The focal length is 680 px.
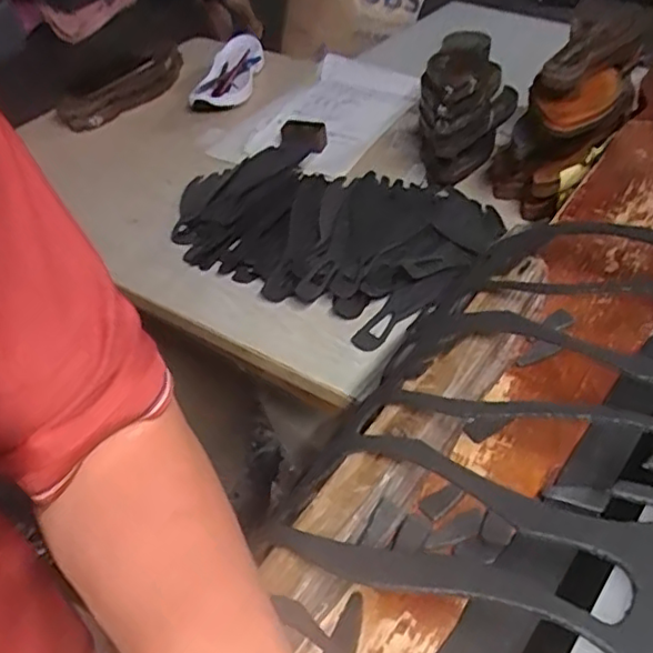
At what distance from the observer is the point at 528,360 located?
0.474 metres

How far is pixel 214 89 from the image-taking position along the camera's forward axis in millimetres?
1237

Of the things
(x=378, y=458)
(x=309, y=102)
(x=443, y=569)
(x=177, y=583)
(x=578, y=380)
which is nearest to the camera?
(x=177, y=583)

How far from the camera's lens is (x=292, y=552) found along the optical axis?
0.364 metres

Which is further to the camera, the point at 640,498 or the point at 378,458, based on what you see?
the point at 378,458

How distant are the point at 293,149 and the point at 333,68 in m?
0.248

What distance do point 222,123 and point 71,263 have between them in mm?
936

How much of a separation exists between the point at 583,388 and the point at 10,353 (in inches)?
13.73

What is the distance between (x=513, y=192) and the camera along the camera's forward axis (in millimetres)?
926

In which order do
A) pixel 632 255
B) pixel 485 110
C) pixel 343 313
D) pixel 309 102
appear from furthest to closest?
1. pixel 309 102
2. pixel 485 110
3. pixel 343 313
4. pixel 632 255

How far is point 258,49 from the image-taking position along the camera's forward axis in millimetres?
1297

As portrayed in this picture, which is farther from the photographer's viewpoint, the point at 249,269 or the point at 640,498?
the point at 249,269

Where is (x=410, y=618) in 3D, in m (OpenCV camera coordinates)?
(0.043, 0.150, 0.353)

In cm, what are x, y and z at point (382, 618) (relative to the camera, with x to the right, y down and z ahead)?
(2.9, 15.2, 35.6)

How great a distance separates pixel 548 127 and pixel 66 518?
2.215 feet

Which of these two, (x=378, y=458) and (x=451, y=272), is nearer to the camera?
(x=378, y=458)

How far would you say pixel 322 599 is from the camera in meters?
0.363

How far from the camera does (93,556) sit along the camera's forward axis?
0.304 metres

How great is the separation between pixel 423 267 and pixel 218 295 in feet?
0.838

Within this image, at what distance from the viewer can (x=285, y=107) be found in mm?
1146

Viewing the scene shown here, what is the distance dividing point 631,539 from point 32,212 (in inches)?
11.84

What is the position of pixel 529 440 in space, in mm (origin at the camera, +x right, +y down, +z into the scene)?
(126, 71, 425)

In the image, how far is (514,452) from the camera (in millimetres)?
421
